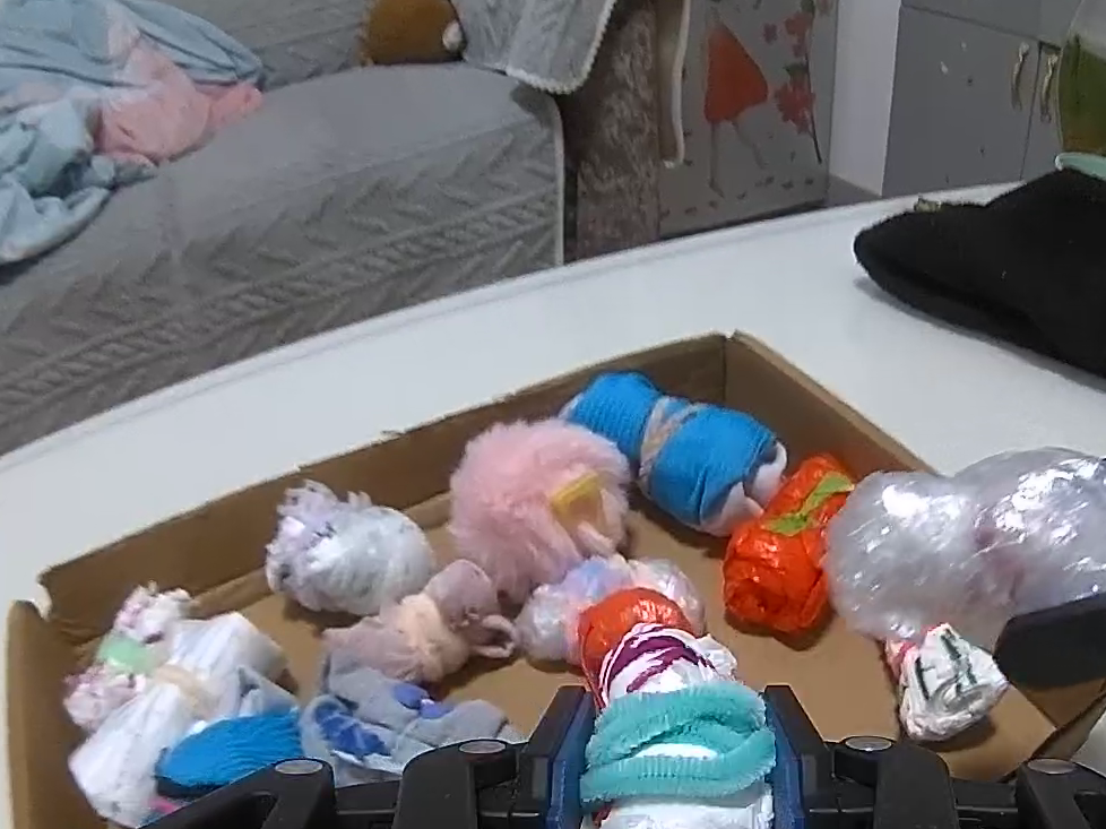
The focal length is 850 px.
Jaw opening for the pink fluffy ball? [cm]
6.7 centimetres
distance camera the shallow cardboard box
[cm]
29.0 centimetres
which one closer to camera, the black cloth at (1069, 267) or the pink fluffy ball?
the pink fluffy ball
